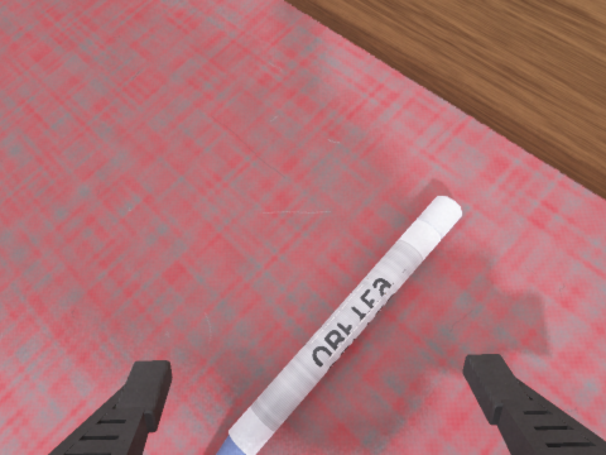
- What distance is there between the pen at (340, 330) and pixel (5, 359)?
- 12.5 centimeters
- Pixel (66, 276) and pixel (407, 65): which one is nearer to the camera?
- Pixel (66, 276)
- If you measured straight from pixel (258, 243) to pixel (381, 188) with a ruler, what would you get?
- 5.2 centimeters
